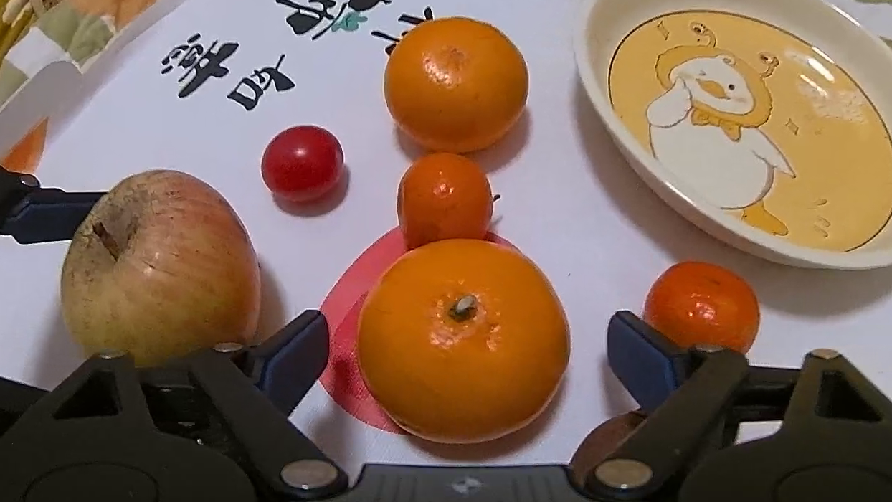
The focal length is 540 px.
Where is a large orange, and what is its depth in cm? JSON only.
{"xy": [462, 332], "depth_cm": 13.2}
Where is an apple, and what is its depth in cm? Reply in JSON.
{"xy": [159, 270], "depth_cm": 13.1}
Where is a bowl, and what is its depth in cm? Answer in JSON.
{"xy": [748, 99], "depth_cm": 23.7}
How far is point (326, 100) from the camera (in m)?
0.251
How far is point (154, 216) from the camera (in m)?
0.138
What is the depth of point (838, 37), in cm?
24.6
